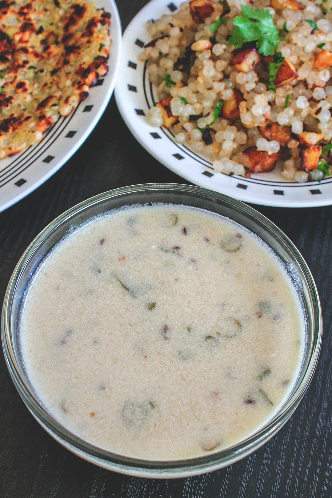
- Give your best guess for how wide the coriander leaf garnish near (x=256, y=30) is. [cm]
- 2.6 cm
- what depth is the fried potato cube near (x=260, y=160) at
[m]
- 0.357 m
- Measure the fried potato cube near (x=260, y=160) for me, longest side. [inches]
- 0.7 in
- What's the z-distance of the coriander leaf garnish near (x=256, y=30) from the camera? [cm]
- 35.4 cm
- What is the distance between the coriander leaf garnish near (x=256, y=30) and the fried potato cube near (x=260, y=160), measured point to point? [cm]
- 6.6 cm
